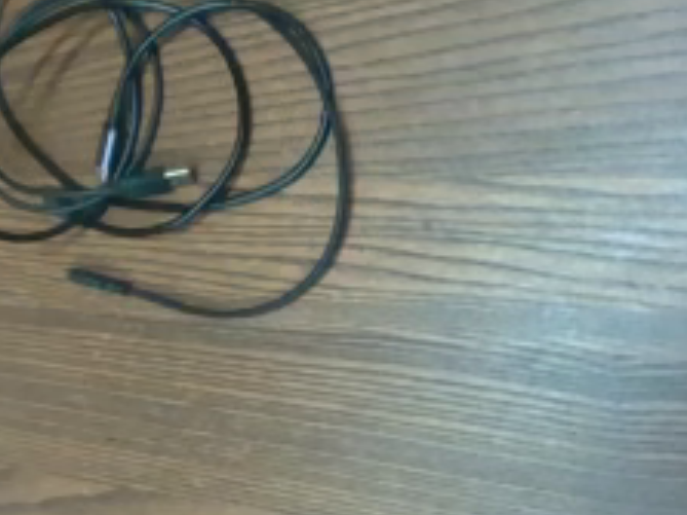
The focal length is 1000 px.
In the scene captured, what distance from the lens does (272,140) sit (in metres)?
0.490

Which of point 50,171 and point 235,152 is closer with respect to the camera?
point 235,152

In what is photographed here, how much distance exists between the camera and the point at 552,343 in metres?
0.443

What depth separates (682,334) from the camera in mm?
427

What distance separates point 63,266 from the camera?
1.743 ft

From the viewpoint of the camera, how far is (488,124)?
17.87 inches

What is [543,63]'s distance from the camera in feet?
1.466

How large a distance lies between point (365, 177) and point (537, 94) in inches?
3.28

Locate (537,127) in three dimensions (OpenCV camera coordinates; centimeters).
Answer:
(8.0, -5.5, 44.7)

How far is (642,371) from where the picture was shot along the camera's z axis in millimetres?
432

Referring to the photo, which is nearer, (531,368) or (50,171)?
(531,368)

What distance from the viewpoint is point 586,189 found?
44.0 cm

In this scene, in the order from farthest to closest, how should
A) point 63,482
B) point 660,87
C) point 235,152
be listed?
point 63,482
point 235,152
point 660,87

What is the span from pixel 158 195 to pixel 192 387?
0.100 m

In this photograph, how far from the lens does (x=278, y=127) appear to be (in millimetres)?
488

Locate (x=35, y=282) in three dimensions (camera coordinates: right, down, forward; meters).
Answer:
(-0.171, 0.014, 0.538)

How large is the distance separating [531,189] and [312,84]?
11.4 centimetres

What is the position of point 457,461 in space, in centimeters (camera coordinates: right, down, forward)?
(4.8, 9.0, 45.7)

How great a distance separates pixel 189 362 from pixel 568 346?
0.183 metres

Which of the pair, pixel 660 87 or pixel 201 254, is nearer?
pixel 660 87

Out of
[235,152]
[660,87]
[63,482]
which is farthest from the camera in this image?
[63,482]

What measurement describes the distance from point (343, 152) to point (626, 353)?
15.1 cm

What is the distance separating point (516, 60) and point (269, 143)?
4.72 inches
